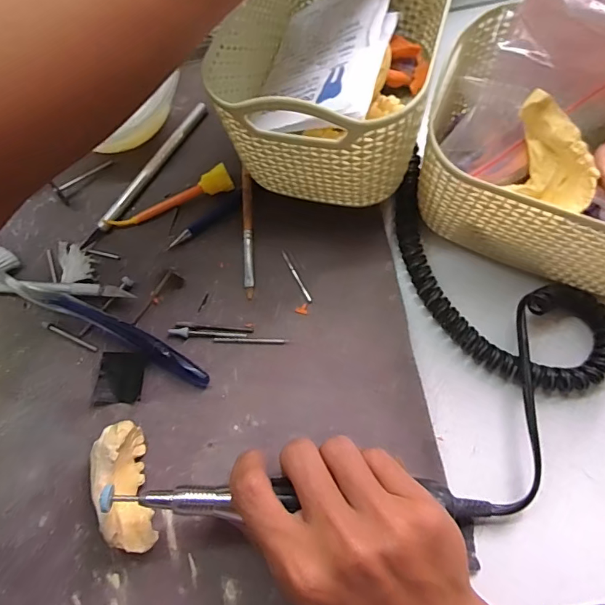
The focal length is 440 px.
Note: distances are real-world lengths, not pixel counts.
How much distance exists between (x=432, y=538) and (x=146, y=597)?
0.162m

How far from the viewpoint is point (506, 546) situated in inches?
9.61

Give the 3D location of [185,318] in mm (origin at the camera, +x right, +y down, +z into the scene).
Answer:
(-76, 10, 286)

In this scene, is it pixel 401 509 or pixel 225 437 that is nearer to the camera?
pixel 401 509

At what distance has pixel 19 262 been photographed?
300 millimetres

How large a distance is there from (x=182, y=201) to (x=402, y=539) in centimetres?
24.2

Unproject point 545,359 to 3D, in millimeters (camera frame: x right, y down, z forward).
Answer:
(145, 34, 265)

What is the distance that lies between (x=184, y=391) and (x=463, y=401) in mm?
169

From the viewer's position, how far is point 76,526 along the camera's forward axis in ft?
0.839

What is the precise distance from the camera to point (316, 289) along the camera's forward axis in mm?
287

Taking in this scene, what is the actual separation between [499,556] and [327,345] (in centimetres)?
14.9

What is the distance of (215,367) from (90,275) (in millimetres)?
105

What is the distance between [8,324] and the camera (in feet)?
0.960

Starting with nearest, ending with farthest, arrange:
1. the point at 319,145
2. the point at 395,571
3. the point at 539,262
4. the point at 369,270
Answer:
the point at 395,571 < the point at 319,145 < the point at 539,262 < the point at 369,270

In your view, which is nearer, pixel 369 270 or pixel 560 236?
pixel 560 236

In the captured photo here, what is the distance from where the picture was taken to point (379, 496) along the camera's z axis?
201mm

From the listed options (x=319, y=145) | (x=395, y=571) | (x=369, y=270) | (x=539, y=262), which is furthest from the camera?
(x=369, y=270)

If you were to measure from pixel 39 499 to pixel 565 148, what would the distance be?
0.352 m

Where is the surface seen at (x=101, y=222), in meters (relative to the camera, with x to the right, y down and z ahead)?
(-0.136, -0.054, 0.301)

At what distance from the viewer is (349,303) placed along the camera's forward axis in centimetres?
28.2

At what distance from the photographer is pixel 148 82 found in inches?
7.91

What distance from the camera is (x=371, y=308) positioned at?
0.916ft

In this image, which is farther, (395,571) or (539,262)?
(539,262)
